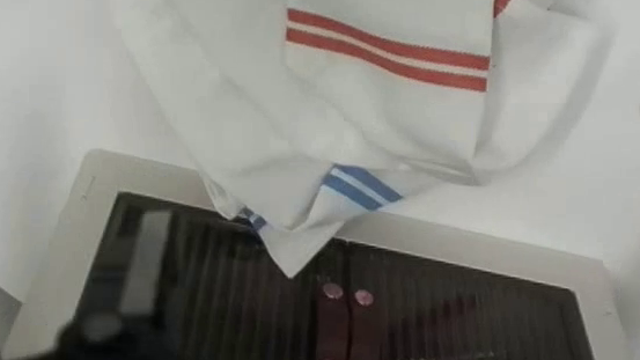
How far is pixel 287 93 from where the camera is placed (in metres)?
0.61

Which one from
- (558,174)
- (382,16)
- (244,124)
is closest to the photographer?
(382,16)

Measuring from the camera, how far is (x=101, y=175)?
27.64 inches

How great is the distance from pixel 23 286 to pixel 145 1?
0.36 meters

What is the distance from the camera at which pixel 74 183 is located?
73.9cm

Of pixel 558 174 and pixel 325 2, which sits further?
pixel 558 174

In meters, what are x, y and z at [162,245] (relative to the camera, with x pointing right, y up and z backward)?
(-0.027, -0.011, -0.144)

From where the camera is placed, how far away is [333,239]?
707 mm

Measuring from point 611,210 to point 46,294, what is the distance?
0.46m

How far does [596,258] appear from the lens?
768 mm

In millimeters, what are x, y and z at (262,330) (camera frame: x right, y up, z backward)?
(-43, -109, -622)

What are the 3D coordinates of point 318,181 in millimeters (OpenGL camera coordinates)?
(-2, -1, -632)

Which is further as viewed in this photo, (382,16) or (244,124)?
(244,124)

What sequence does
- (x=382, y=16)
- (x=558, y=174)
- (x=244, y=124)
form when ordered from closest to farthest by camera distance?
(x=382, y=16) → (x=244, y=124) → (x=558, y=174)

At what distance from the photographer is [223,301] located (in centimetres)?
63.2

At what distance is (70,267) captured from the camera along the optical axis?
62.1 cm

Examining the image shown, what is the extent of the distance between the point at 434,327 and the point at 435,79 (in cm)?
20.6

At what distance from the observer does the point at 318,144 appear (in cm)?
62.1

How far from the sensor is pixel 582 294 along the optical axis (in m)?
0.74

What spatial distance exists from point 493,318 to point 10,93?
433 millimetres

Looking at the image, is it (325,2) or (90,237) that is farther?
(90,237)

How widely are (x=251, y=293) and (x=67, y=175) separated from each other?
0.698ft

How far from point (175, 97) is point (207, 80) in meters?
0.03
